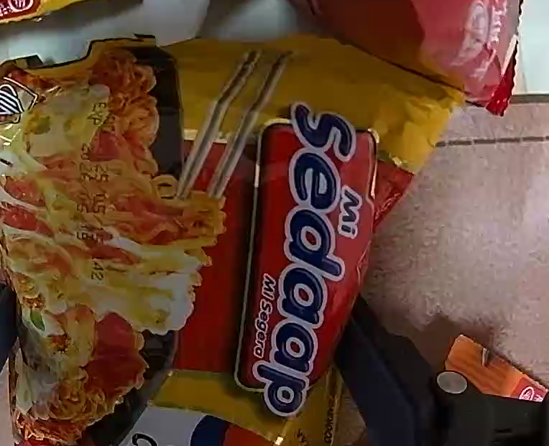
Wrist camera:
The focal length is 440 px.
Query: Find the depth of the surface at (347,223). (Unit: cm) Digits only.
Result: 8
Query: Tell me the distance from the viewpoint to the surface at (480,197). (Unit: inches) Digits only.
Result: 4
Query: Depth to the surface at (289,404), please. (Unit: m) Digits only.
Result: 0.08
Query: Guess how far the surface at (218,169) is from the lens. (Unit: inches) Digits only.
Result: 3
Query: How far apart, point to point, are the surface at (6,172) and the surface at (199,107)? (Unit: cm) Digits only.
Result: 4
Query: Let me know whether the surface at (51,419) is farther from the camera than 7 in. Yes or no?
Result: No.
